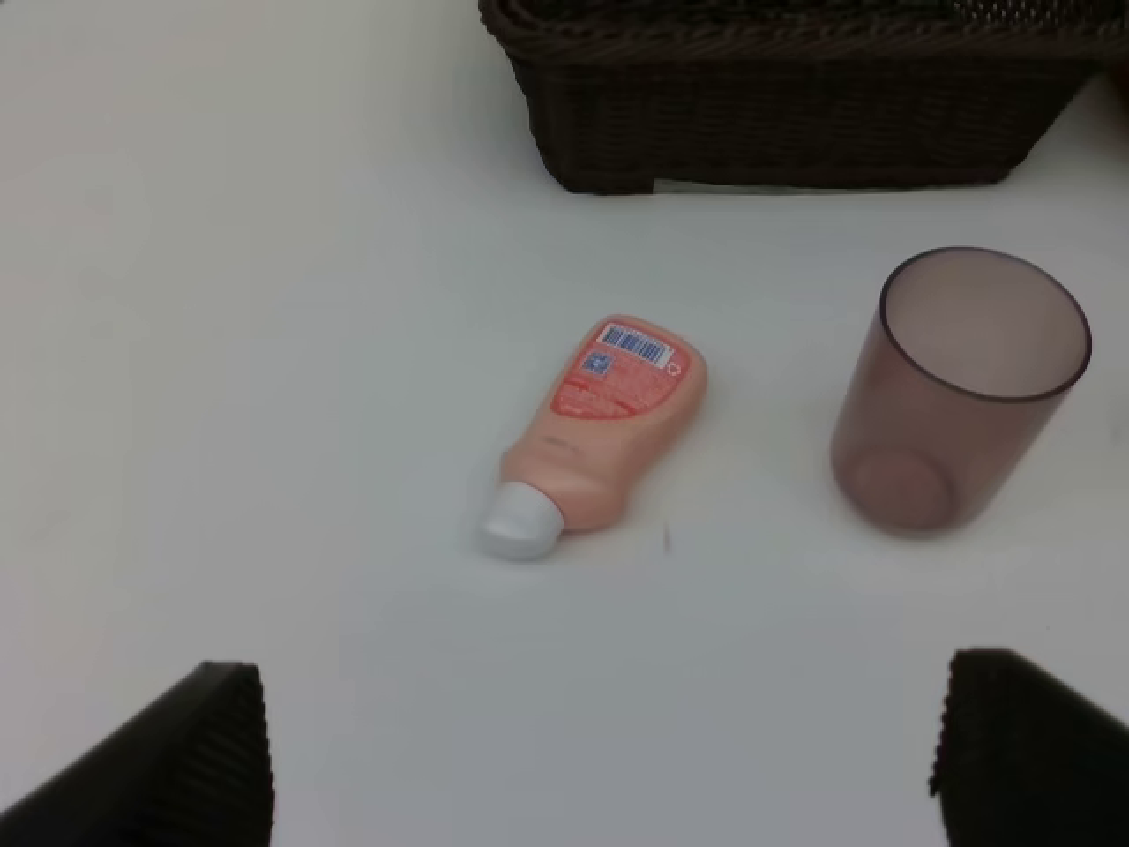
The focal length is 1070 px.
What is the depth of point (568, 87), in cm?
46.5
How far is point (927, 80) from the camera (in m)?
0.469
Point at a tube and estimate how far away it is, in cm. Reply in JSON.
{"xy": [600, 426], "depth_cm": 41.5}
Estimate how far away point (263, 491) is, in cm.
42.9
